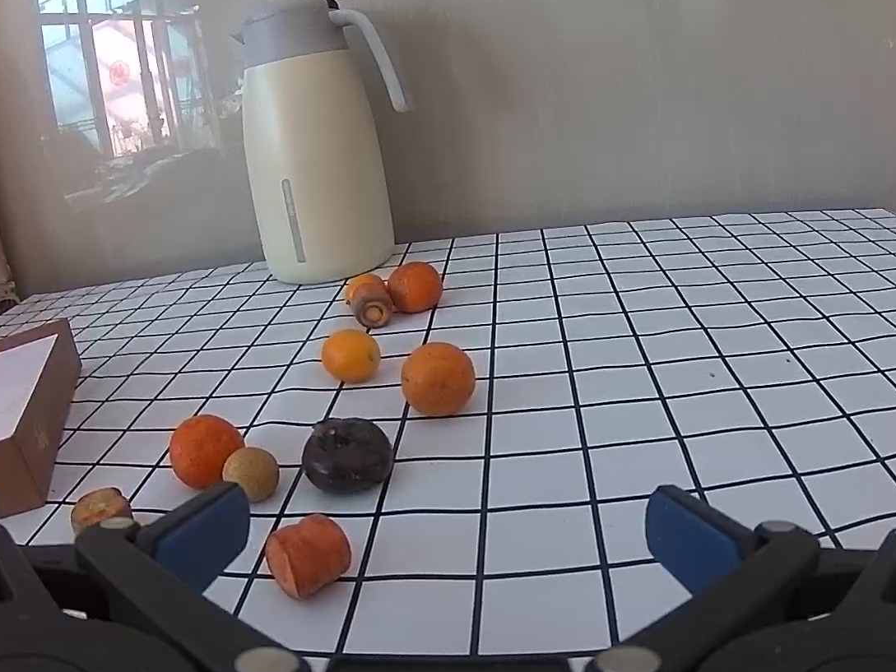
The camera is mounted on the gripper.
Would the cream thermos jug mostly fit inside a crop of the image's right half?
no
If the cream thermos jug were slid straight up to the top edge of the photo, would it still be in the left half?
yes
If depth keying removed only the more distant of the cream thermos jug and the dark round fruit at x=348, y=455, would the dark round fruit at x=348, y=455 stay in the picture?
yes
